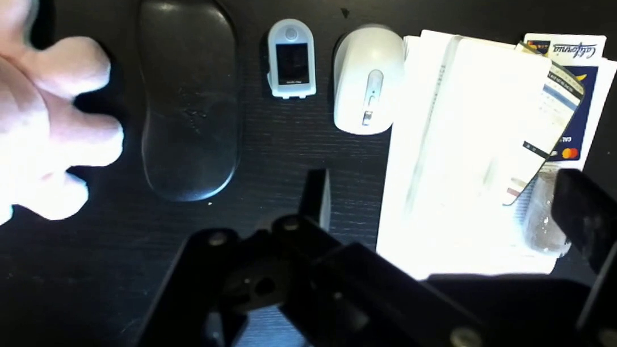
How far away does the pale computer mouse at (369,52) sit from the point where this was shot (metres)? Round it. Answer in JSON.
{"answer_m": 0.34}

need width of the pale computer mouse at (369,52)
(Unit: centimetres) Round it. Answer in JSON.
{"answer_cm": 6}

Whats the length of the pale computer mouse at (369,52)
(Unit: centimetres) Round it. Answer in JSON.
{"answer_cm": 9}

